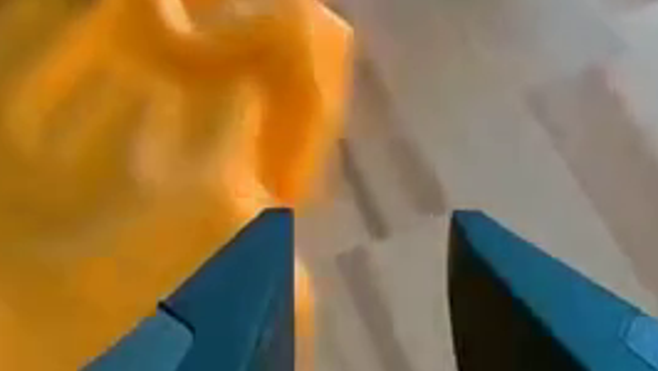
Query: depth check: point (45, 364) vs point (468, 364), which is farther
Result: Point (45, 364)
Query: How far is point (401, 204) from where the picture was taken, in centimeters?
Result: 26.3 cm
Query: For this image, determine the depth of point (11, 159). Answer in centimeters.
Result: 24.4 cm
Query: Is point (560, 90) in excess of 10 cm from the lens? Return a boolean.
Result: True
Query: depth from camera for point (495, 362)
Answer in centimeters.
Result: 8.7 cm
Query: Checking: how far is point (45, 364) from point (503, 112), in centimeters?
Result: 16.8 cm
Query: how far between point (468, 364) and point (11, 159)
Answer in centimeters.
Result: 18.9 cm
Query: In the actual world, point (401, 204) is how far from point (560, 90), in centimeters?
Result: 7.5 cm
